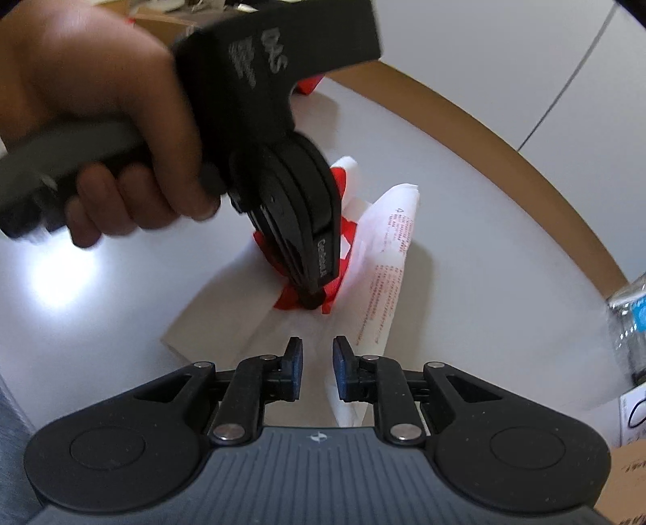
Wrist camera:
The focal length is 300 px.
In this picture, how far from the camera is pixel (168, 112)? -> It's 3.6 inches away.
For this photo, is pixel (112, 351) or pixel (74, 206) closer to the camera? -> I'd say pixel (74, 206).
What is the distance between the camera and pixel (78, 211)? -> About 3.8 inches from the camera.
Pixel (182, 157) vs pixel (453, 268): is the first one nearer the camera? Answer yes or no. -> yes
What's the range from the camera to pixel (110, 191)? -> Depth: 3.9 inches.
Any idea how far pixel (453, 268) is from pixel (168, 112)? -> About 12.3 inches apart.
